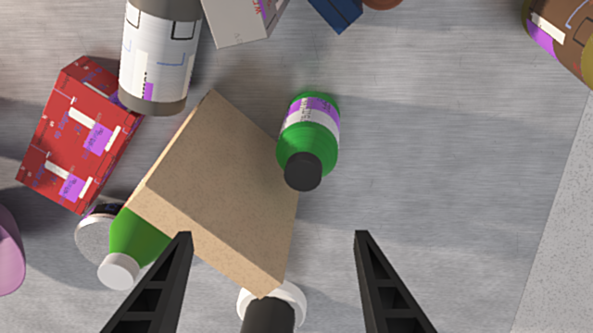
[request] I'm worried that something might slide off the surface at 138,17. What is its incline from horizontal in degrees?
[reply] 22
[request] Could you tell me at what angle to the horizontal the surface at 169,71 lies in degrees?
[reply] 37
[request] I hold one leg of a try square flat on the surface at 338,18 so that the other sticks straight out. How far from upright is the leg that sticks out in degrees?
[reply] 0
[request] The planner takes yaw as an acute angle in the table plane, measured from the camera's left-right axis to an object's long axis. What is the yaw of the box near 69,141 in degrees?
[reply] 54
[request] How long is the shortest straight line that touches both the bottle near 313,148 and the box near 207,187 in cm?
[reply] 2.2
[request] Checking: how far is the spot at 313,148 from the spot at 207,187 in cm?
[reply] 8.9
